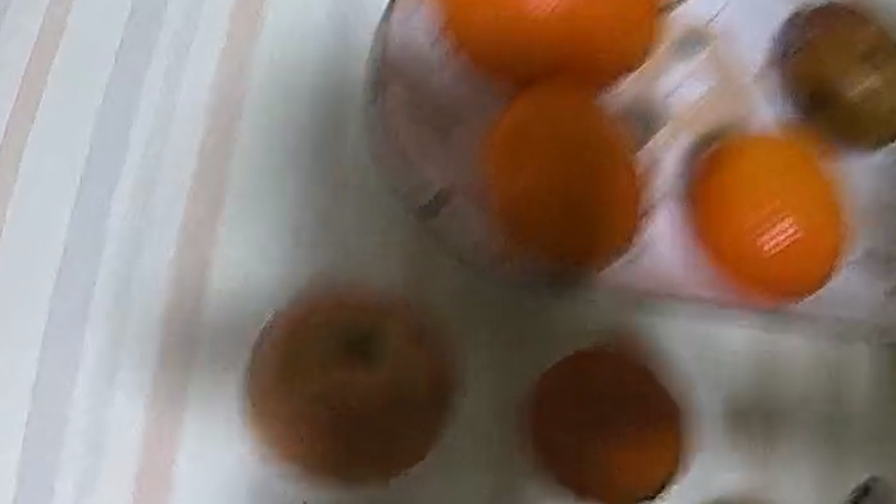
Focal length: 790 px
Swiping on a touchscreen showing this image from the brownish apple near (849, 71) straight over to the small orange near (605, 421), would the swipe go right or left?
Left
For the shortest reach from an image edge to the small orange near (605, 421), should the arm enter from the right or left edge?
Right
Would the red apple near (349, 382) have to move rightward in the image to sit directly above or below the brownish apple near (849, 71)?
Yes
